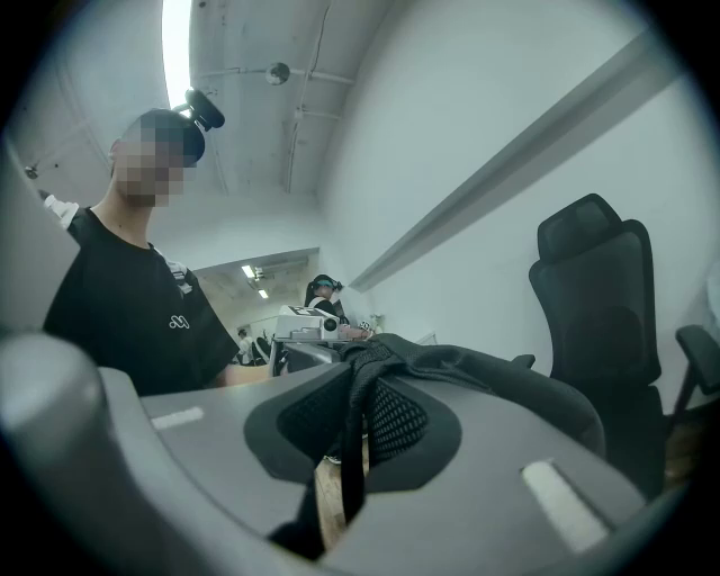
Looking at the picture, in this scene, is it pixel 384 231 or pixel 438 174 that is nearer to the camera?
pixel 438 174

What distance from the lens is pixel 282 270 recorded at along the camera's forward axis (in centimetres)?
386.1

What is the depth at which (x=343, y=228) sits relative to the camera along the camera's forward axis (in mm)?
1882

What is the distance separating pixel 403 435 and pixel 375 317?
1.829 m

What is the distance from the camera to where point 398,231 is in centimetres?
114.4

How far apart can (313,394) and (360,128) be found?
5.869 ft

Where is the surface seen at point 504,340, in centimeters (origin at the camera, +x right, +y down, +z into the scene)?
(81.0, 31.4, 76.7)

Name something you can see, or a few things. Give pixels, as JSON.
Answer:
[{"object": "webbing strap", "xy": [350, 449]}]

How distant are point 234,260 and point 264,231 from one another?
0.528 m

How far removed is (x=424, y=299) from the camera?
1274 mm

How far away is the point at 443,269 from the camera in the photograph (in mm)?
1067

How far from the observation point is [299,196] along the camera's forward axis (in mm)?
2275

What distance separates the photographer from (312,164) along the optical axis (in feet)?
6.301

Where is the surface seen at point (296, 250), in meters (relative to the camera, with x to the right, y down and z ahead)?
(-0.823, -0.441, 2.064)

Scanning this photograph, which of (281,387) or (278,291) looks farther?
(278,291)

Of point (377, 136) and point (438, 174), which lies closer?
point (438, 174)

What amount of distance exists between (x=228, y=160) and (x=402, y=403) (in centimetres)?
262.5

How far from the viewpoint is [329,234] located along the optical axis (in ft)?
7.501
